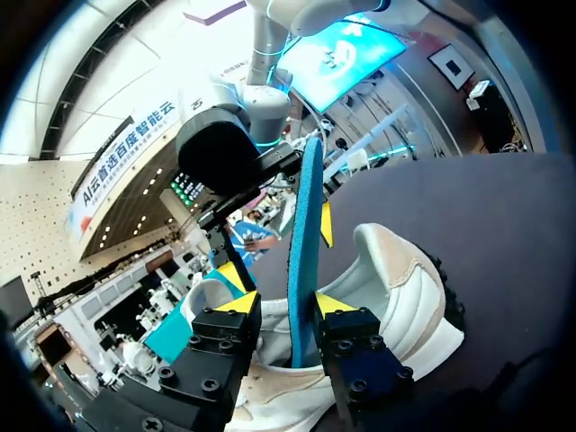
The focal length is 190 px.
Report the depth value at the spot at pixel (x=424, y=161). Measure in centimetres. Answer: The distance from the camera to the spot at pixel (x=424, y=161) is 37.2 centimetres.
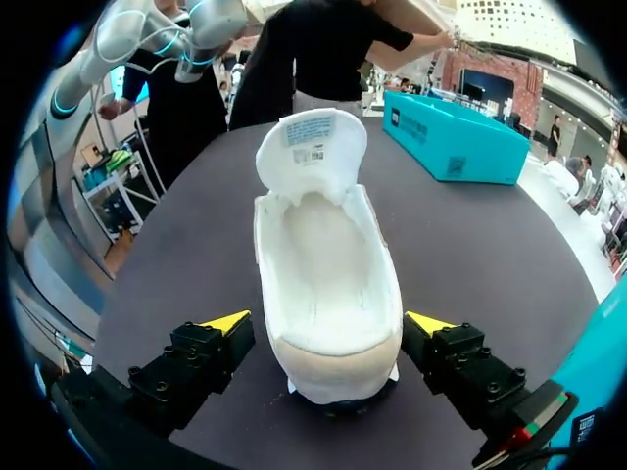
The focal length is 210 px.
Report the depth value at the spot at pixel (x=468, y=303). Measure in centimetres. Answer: The distance from the camera to the spot at pixel (x=468, y=303) is 18.9 centimetres.
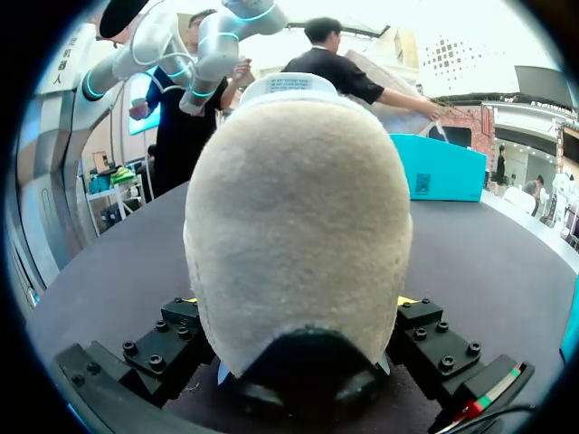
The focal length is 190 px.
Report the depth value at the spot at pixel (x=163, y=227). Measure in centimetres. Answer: The distance from the camera to the spot at pixel (x=163, y=227) is 25.9 centimetres.
